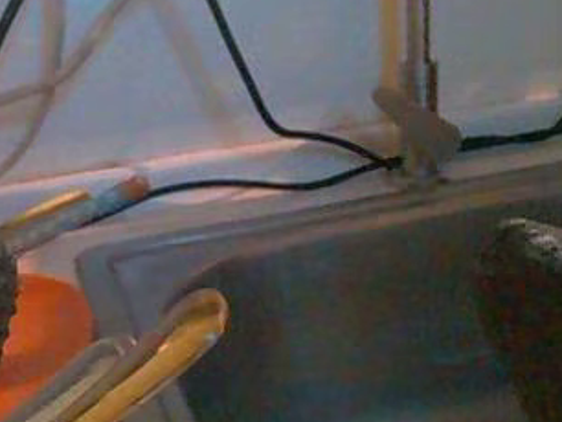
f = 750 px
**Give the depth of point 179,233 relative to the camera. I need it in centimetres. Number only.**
49.0

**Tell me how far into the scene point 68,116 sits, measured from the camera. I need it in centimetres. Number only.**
51.4

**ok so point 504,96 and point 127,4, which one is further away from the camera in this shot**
point 504,96

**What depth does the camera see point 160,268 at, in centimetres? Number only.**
44.8

